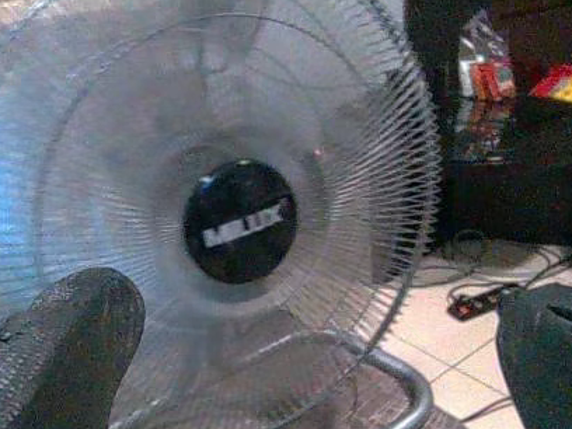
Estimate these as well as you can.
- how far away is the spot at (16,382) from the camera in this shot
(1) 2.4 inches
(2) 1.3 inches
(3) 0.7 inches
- (1) 2.4 inches
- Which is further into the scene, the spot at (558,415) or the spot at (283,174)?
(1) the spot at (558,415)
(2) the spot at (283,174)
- (2) the spot at (283,174)
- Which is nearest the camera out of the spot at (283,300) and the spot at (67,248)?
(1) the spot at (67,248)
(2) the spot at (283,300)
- (1) the spot at (67,248)
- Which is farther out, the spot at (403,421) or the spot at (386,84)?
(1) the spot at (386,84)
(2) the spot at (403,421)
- (2) the spot at (403,421)
